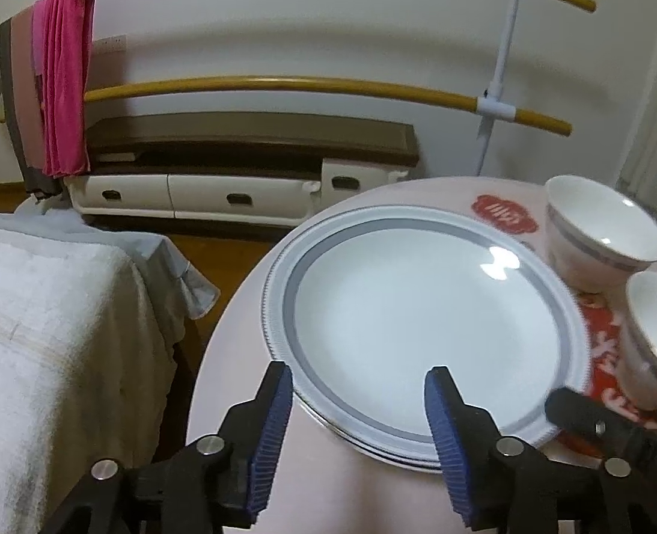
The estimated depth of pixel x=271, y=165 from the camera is 1313 mm.
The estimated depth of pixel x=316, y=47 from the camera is 1252 mm.
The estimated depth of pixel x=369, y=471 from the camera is 175 mm.
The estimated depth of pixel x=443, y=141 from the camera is 1426 mm.
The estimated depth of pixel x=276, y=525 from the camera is 149 mm.
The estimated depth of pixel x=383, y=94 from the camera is 1045 mm.
